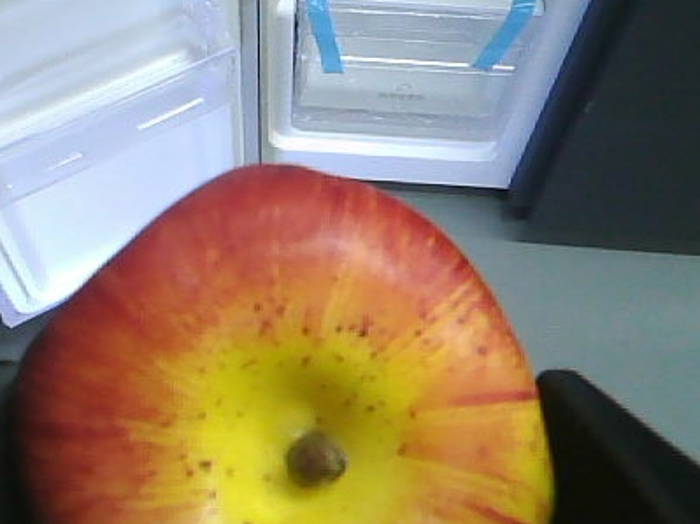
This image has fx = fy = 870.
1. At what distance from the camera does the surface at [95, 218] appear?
Approximately 39.8 inches.
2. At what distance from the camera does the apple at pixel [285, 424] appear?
Approximately 3.7 inches.
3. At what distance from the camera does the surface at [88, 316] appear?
Approximately 4.1 inches.
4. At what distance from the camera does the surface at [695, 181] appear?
Approximately 45.0 inches.
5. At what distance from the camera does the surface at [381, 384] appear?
Approximately 3.7 inches.
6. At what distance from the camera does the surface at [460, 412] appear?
Approximately 3.7 inches.
